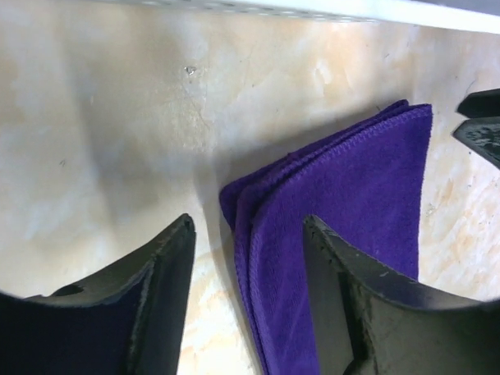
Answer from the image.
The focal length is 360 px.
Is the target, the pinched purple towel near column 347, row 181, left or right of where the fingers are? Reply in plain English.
To grasp the pinched purple towel near column 347, row 181, the jaws have to slide right.

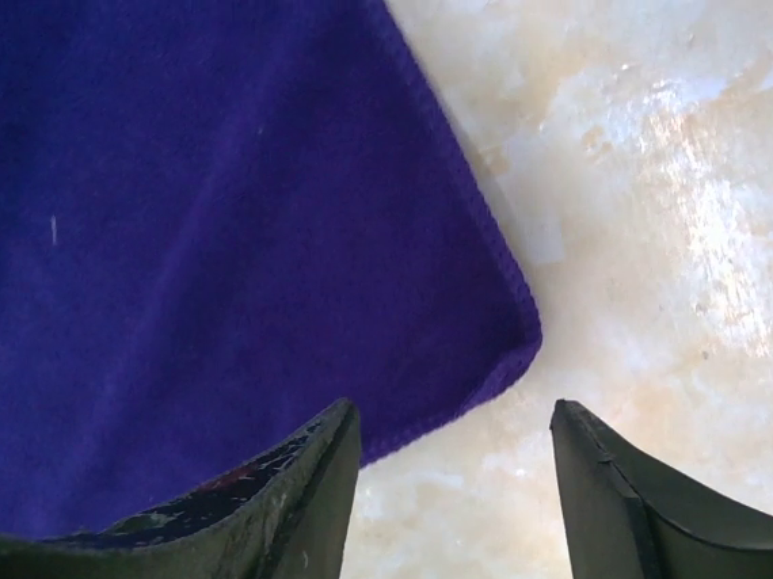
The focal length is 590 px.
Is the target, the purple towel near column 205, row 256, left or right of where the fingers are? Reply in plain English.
To grasp the purple towel near column 205, row 256, the jaws have to slide left.

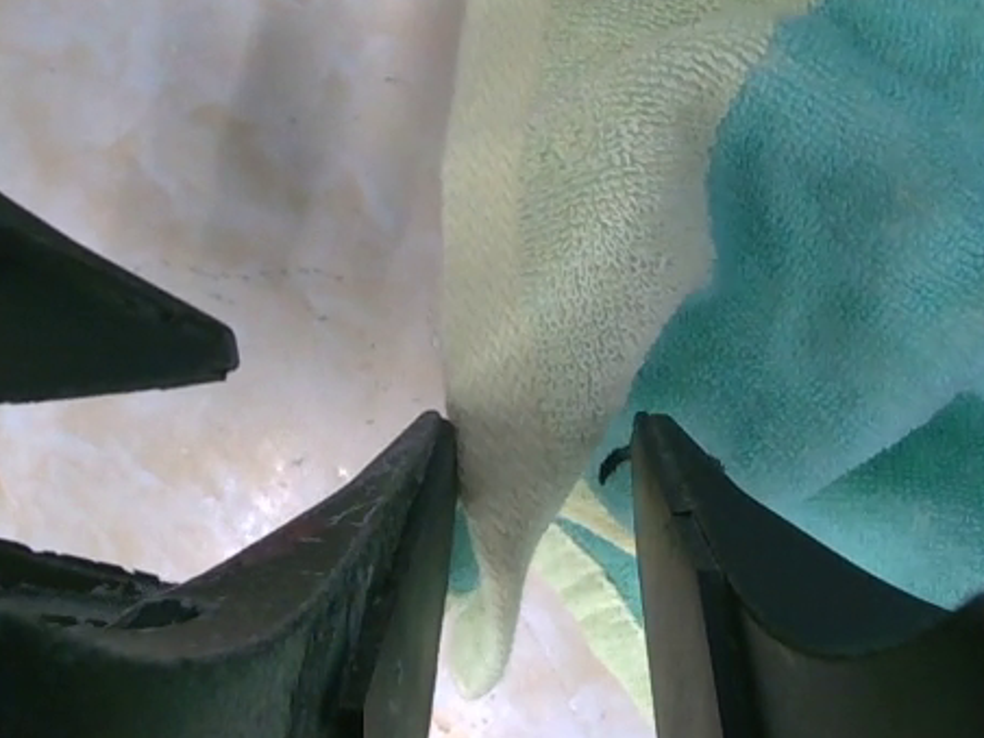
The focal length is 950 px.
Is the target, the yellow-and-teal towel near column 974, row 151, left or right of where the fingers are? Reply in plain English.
To grasp the yellow-and-teal towel near column 974, row 151, the jaws have to slide right.

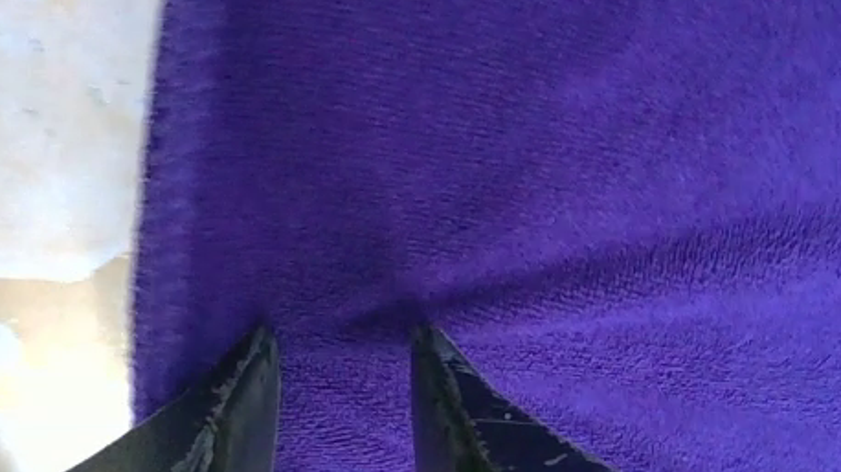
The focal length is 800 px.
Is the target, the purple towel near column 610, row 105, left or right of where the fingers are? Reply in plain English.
To grasp the purple towel near column 610, row 105, the jaws have to slide right.

